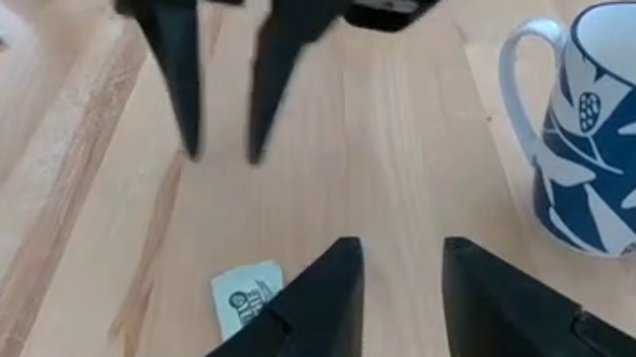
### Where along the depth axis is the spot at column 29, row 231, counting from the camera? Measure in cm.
29.2 cm

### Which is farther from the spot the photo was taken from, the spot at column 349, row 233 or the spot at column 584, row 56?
the spot at column 349, row 233

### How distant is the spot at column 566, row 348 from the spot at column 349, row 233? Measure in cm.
23.5 cm

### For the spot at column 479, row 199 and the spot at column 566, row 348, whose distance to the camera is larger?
the spot at column 479, row 199

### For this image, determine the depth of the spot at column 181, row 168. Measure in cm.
32.8 cm

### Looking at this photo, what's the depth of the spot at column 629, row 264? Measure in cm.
28.6 cm

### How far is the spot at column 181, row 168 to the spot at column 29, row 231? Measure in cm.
8.1 cm

